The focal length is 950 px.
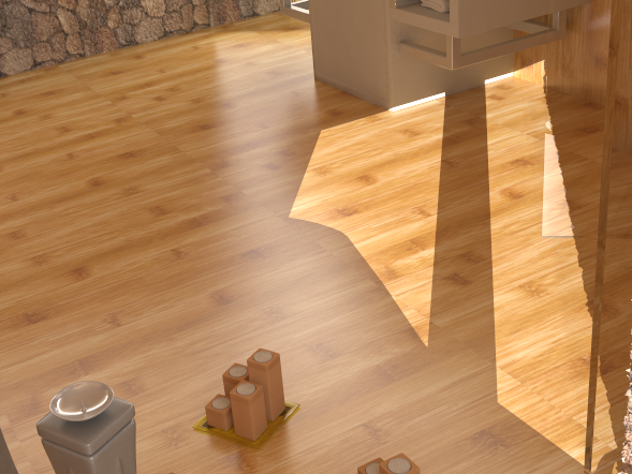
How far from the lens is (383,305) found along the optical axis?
2.04m

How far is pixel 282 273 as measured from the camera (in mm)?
2190

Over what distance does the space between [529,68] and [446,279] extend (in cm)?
135

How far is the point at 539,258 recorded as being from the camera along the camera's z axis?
7.13ft

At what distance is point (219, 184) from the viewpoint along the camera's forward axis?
8.76 ft

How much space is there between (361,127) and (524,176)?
2.01ft

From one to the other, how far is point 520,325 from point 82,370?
88 centimetres

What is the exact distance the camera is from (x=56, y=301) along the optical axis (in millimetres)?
2146

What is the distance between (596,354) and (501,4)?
153 centimetres

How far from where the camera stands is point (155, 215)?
2524mm

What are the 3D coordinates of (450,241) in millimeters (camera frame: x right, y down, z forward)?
(313, 11, 2274)

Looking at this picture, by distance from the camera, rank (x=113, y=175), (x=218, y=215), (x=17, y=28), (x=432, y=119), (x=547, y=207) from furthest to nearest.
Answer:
(x=17, y=28) → (x=432, y=119) → (x=113, y=175) → (x=218, y=215) → (x=547, y=207)

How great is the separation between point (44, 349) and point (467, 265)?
945mm

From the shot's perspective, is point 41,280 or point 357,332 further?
point 41,280

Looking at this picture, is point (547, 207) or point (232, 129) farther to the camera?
point (232, 129)

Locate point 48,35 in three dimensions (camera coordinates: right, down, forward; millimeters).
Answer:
(-1104, -833, 3840)

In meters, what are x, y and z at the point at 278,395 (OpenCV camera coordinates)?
(-0.07, 0.28, 1.71)

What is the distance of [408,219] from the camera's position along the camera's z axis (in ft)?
7.85

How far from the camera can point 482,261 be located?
2.18m

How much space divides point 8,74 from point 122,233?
5.57ft

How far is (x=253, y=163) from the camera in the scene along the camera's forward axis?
279 cm

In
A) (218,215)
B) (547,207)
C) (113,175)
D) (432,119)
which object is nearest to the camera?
(547,207)

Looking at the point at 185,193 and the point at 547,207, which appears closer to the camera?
the point at 547,207
